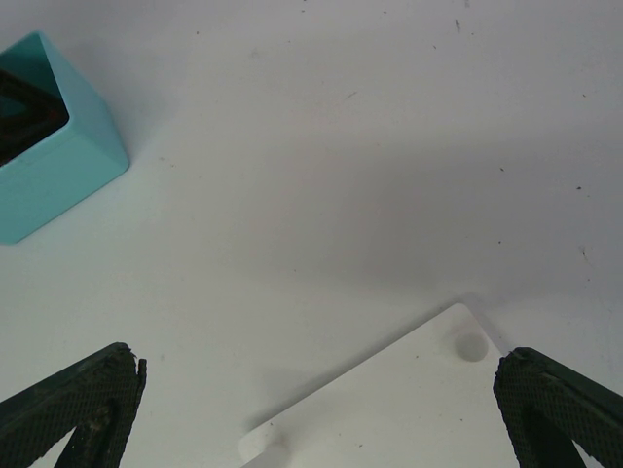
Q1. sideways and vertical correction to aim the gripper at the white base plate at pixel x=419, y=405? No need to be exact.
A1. 6 centimeters right and 11 centimeters down.

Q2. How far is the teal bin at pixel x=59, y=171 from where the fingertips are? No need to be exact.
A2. 28 centimeters.

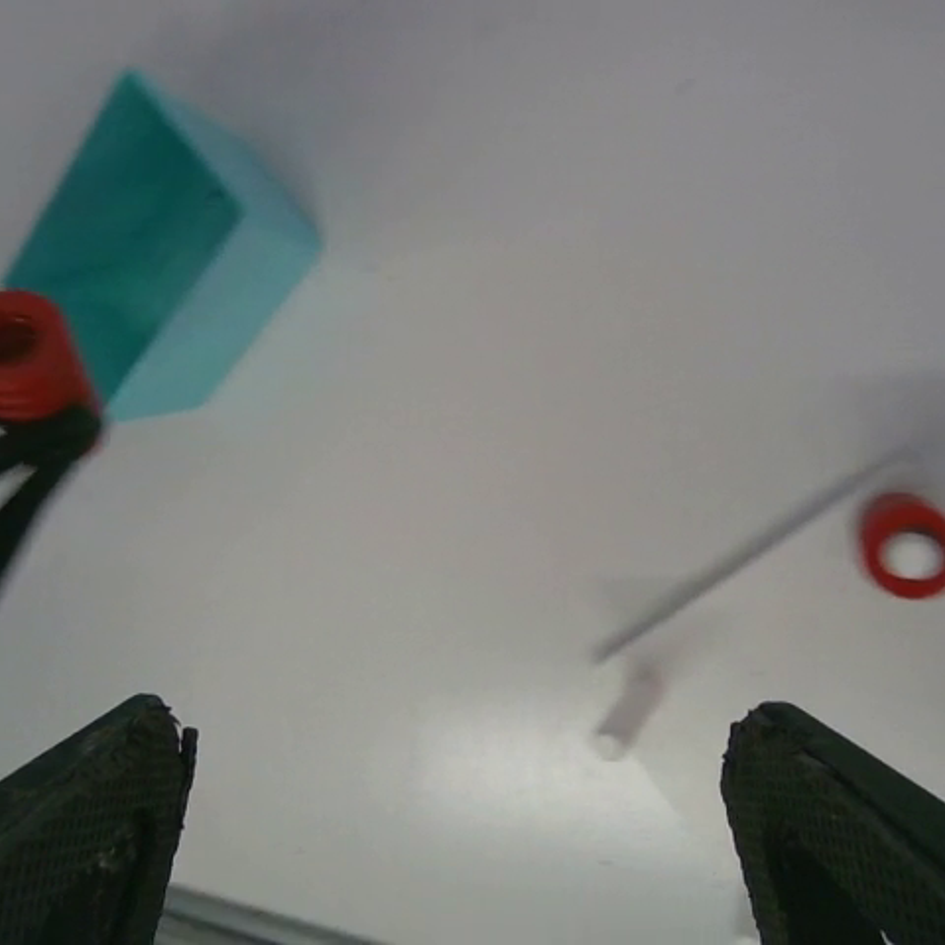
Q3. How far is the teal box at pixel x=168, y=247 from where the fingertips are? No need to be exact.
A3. 41 centimeters.

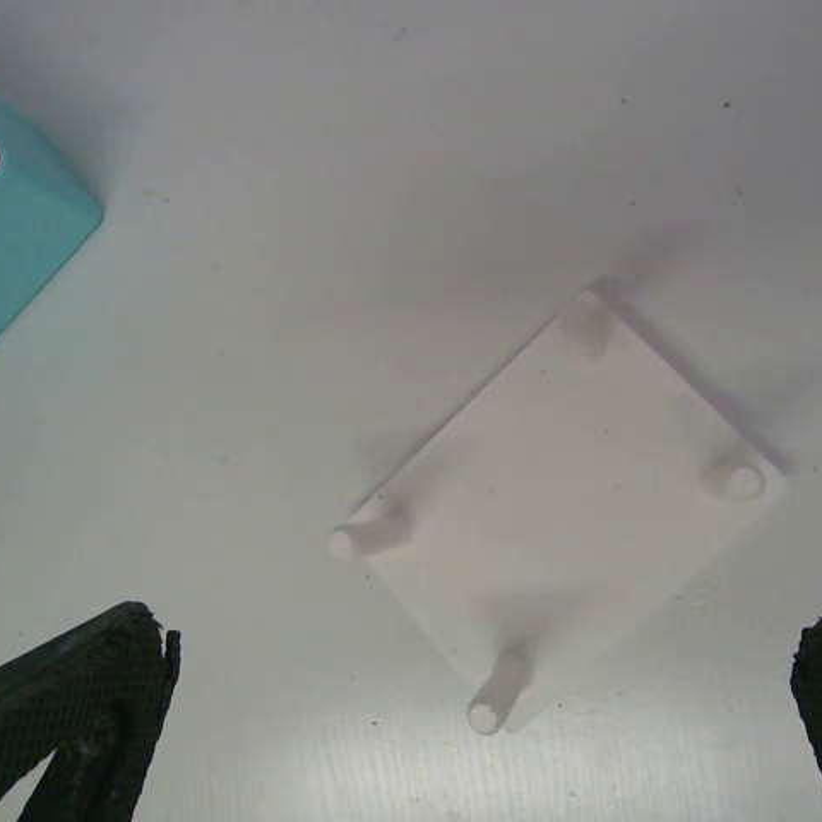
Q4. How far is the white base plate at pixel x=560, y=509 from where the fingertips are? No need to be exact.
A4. 20 centimeters.

